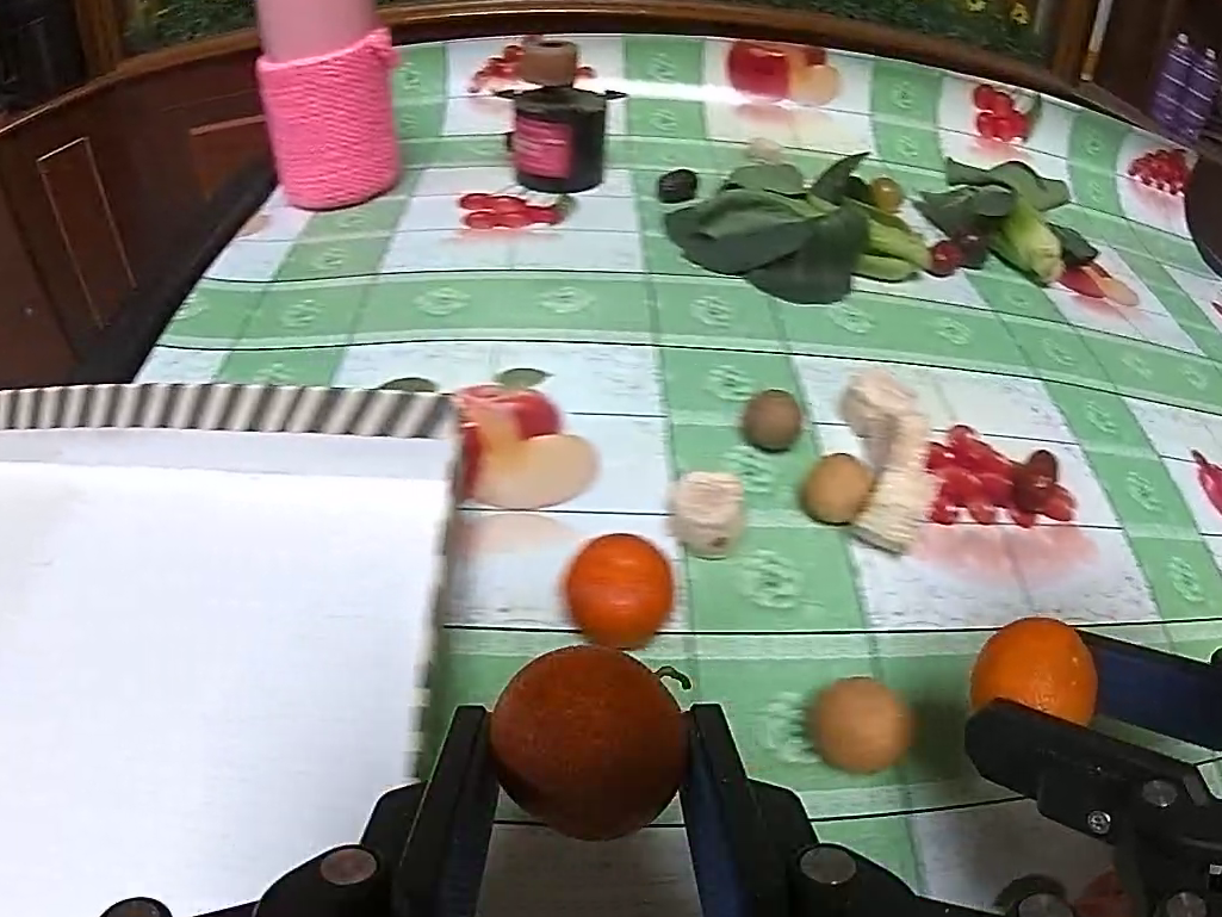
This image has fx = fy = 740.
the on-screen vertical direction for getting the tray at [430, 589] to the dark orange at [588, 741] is down
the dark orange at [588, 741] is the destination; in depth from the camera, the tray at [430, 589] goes closer
